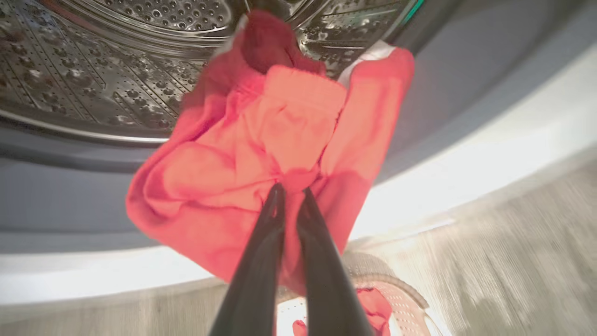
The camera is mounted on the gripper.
The surface at (108, 226) is less than 80 mm from camera, true?
Answer:
nope
Find the depth of the surface at (72, 171). Use millimeters. Number only.
Answer:
163
Is the surface at (63, 129) less than 300 mm away from where the picture was taken?
Answer:
yep
What's the distance to the surface at (99, 143) from the camera position? Use millimeters. Number only.
Answer:
185
what is distance of the surface at (86, 177) to the camera
Use millimeters. Number only.
Answer:
163
What's the straight distance from the surface at (72, 171) over to the surface at (63, 129)? Use millimeters. Number only.
Answer:
50
